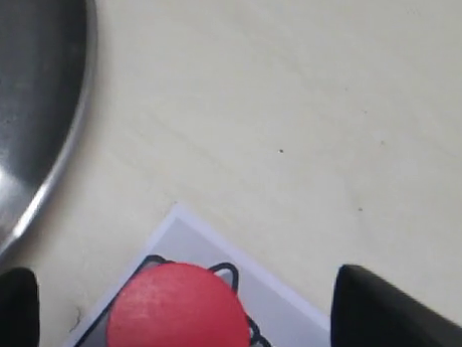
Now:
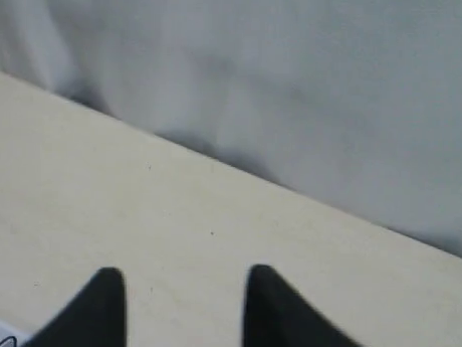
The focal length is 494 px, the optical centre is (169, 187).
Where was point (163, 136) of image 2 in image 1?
out of view
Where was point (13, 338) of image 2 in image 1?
[232, 269]
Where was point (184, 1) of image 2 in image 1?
out of view
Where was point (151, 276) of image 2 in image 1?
out of view
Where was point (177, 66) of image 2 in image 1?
out of view
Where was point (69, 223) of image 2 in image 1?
[360, 25]
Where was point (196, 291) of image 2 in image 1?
out of view
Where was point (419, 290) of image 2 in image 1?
out of view
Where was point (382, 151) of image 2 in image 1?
out of view
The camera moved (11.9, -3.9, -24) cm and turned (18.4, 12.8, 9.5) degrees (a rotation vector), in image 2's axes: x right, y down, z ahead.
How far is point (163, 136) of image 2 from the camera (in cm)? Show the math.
In image 1: out of view, so can't triangulate
Depth: about 55.8 cm
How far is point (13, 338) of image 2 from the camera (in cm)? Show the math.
In image 1: (232, 269)
Lens distortion: small
With the camera's turn undone = (232, 269) rotated by (-18.4, -12.8, -9.5) degrees = (150, 443)
Disparity in x = 150 - 13 = 137 px
Pixels from centre = 150 - 169 = -19 px
Depth = (focal length * move right - pixels from centre * move ahead) / disparity = (494 * 11.9 - (-19) * (-24)) / 137 = (5878.6 - 456) / 137 = 5422.6 / 137 = 39.6 cm
